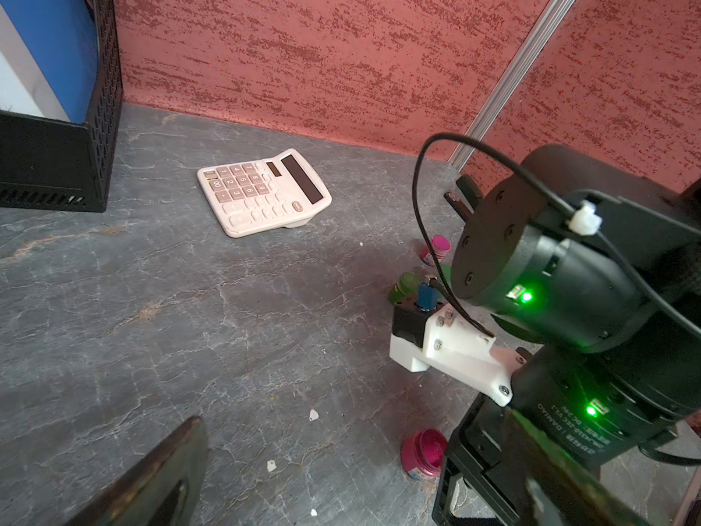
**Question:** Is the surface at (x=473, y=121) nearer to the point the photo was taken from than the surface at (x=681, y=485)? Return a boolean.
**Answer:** false

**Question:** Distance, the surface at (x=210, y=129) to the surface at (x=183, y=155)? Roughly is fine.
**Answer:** roughly 9 centimetres

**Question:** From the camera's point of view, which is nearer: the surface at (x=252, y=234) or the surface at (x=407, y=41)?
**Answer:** the surface at (x=252, y=234)

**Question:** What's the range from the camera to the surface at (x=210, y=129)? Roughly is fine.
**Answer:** roughly 47 centimetres

